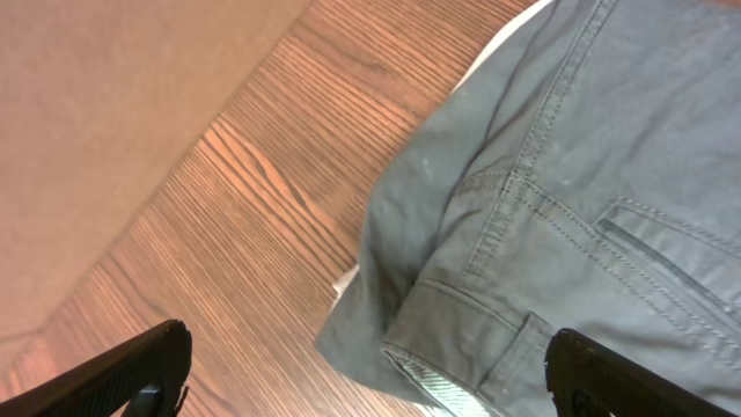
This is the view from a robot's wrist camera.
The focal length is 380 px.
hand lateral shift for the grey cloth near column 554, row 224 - Right: 91 mm
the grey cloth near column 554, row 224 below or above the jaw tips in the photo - Above
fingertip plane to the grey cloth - 94 mm
